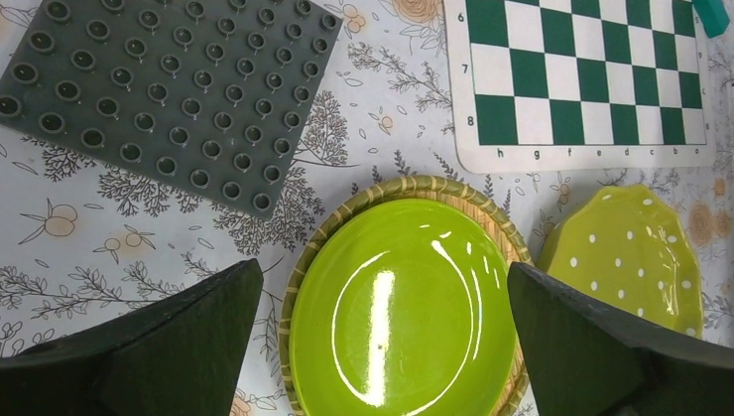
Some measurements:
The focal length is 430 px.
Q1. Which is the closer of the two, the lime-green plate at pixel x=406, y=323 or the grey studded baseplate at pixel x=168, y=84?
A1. grey studded baseplate

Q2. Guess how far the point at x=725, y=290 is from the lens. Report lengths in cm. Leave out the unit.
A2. 42.1

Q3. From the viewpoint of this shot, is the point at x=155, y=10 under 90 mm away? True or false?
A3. False.

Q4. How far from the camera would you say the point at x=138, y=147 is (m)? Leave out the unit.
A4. 0.204

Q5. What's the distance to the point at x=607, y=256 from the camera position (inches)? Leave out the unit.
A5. 13.2

